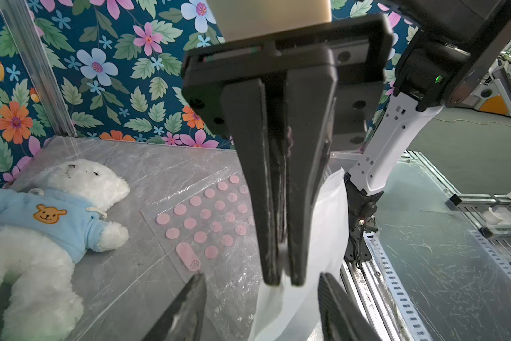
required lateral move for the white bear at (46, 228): left
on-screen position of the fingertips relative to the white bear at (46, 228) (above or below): below
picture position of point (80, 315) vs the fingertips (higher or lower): lower
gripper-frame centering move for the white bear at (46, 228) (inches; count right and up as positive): (-13.4, -5.8)
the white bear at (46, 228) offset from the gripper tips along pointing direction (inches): 7.5
